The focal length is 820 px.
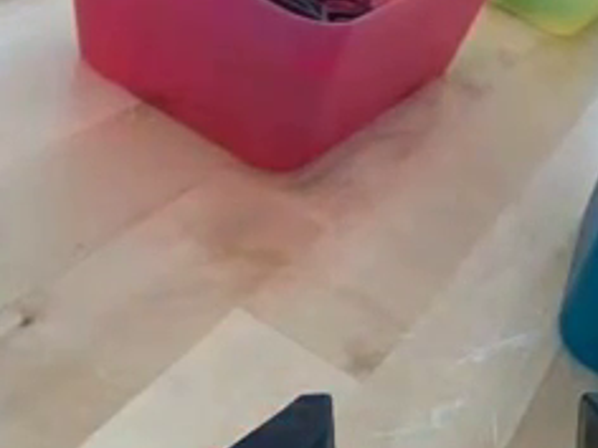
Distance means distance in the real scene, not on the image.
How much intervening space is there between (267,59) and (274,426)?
0.21 meters

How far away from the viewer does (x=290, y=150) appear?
318mm

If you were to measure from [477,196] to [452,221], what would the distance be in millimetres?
27

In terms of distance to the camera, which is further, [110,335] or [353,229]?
[353,229]

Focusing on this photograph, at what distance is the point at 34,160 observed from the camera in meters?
0.30

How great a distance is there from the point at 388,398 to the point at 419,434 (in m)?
0.01

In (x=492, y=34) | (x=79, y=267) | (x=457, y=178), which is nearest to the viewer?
(x=79, y=267)

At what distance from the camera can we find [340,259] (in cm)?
29.3

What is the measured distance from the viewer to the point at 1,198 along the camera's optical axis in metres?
0.28

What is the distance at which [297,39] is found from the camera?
0.28 metres

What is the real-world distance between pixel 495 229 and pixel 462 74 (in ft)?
0.43

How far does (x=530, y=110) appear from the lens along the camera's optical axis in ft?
1.38

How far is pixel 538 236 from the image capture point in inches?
13.13

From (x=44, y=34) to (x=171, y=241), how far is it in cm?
13.4

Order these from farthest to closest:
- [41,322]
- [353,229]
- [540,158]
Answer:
[540,158] > [353,229] > [41,322]

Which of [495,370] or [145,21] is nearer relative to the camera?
[495,370]

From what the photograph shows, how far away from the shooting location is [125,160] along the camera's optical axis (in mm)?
309

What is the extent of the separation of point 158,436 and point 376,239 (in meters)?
0.12

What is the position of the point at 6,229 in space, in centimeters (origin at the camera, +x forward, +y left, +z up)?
(26.8, 9.1, -0.2)

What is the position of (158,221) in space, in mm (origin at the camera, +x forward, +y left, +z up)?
(287, 47, 0)

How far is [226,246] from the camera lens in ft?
0.93

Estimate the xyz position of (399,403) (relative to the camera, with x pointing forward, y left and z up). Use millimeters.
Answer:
(245, -31, -55)

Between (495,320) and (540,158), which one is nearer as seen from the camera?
(495,320)
